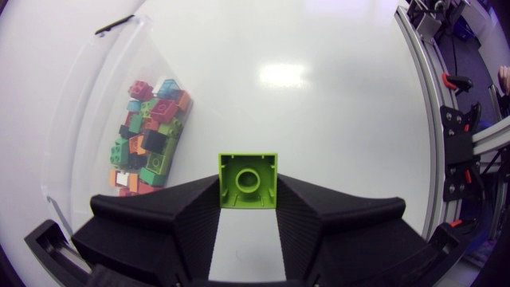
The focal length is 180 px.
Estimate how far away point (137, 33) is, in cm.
13.5
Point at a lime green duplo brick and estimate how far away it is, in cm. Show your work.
Location: (247, 168)
Edges: (247, 154), (247, 208)
Size in the image = 208 - 154 = 54 px
True size ≈ 3.4 cm
Depth = focal length * true size / size in the image = 180 * 3.4 / 54 = 11.3 cm
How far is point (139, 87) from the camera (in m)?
0.17
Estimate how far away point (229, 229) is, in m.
0.23
